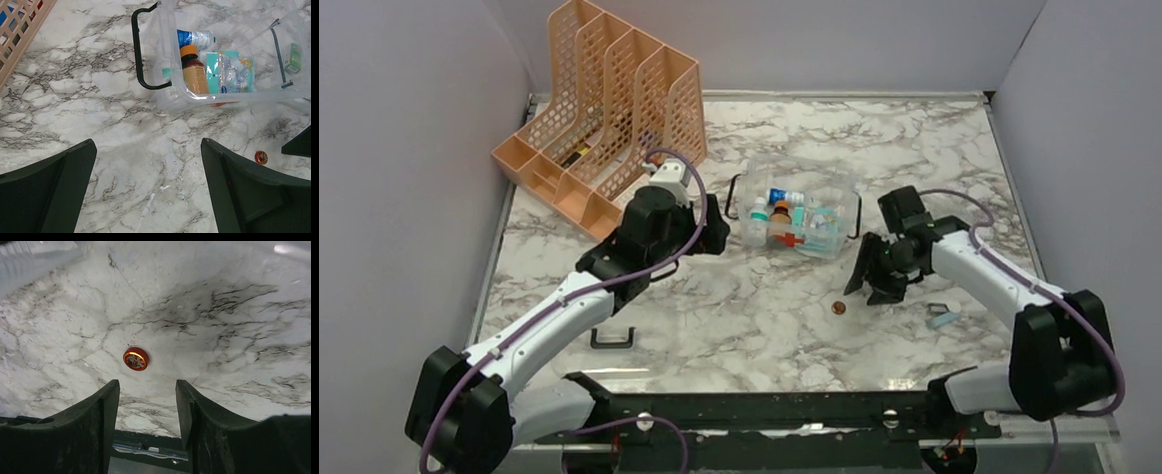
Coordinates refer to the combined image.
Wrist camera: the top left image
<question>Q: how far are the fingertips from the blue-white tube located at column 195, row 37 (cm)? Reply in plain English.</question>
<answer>I estimate 24.4 centimeters.</answer>
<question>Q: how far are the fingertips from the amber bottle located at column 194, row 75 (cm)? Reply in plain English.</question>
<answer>I estimate 18.4 centimeters.</answer>
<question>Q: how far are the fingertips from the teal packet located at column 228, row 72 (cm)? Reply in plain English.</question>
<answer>I estimate 23.8 centimeters.</answer>
